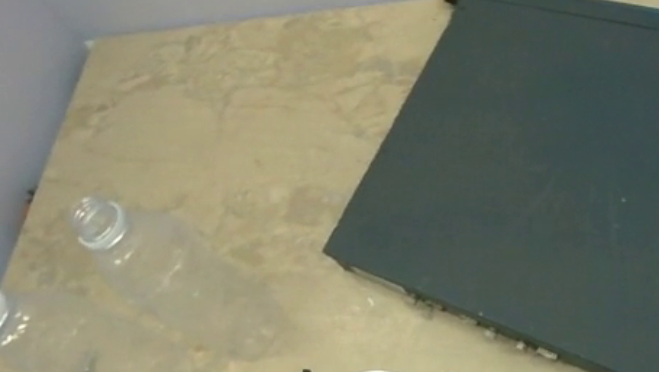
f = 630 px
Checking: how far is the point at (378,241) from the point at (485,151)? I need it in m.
I get 0.111 metres.
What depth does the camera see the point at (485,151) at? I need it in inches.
19.5 inches, roughly.
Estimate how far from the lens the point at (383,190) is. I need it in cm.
I'd estimate 51.4 centimetres.
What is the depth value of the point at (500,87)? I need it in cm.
The camera is 51.7 centimetres from the point at (500,87).
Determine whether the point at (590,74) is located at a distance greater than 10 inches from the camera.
Yes.
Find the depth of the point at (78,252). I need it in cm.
67.5 centimetres, roughly.
